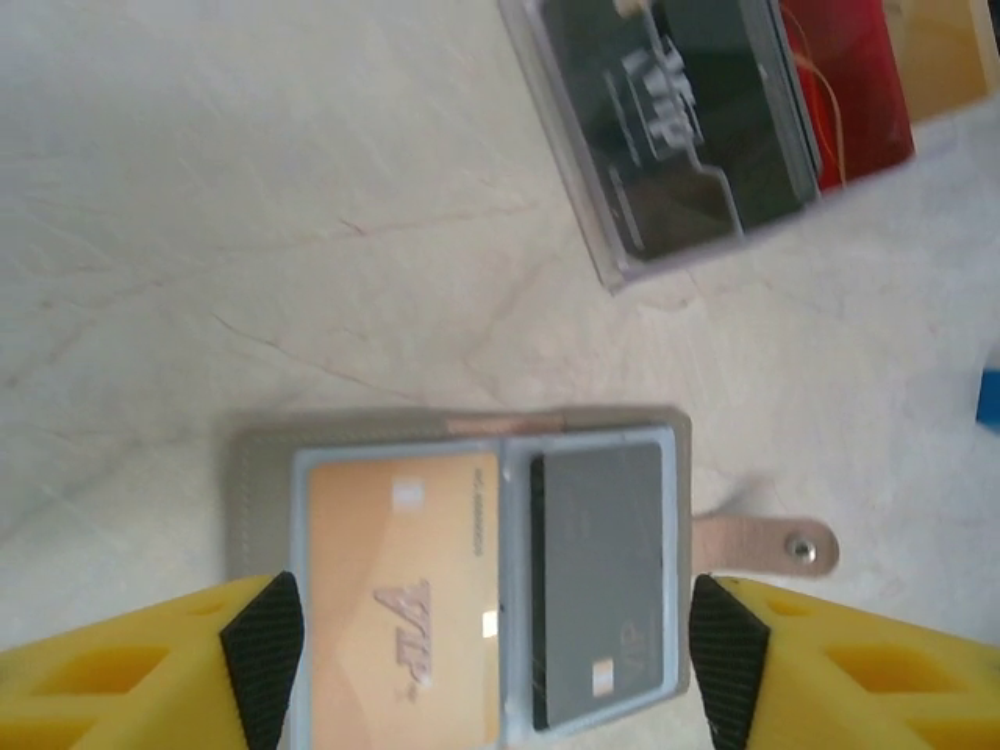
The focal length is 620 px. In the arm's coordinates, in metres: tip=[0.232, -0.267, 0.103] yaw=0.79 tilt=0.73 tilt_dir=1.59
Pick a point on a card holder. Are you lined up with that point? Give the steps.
Card holder: pixel (267, 489)
Going straight down, the gripper lands at: (336, 526)
Error right in the picture ≈ -0.016 m
Error up in the picture ≈ 0.010 m
Picture right, in the arm's axes = (cos(yaw), sin(yaw)) = (cos(0.79), sin(0.79)) = (0.704, 0.710)
Picture up, in the arm's axes = (-sin(yaw), cos(yaw)) = (-0.710, 0.704)
Move = error right × picture right + error up × picture up = -0.016 × (0.704, 0.710) + 0.010 × (-0.710, 0.704) = (-0.018, -0.004) m
Goal = tip + move = (0.232, -0.267) + (-0.018, -0.004) = (0.214, -0.271) m
Distance to move = √((-0.018)² + (-0.004)²) = 0.018 m
Lined up (within 0.02 m)? 0.018 < 0.02, so yes
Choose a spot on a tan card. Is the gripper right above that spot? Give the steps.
Tan card: pixel (399, 594)
Going straight down, the gripper lands at: (336, 526)
Error right in the picture ≈ 0.017 m
Error up in the picture ≈ -0.020 m
Picture right, in the arm's axes = (cos(yaw), sin(yaw)) = (cos(0.79), sin(0.79)) = (0.704, 0.710)
Picture up, in the arm's axes = (-sin(yaw), cos(yaw)) = (-0.710, 0.704)
Move = error right × picture right + error up × picture up = 0.017 × (0.704, 0.710) + (-0.020) × (-0.710, 0.704) = (0.026, -0.002) m
Goal = tip + move = (0.232, -0.267) + (0.026, -0.002) = (0.258, -0.269) m
Distance to move = √(0.026² + (-0.002)²) = 0.026 m
Lined up (within 0.02 m)? 0.026 ≥ 0.02, so no
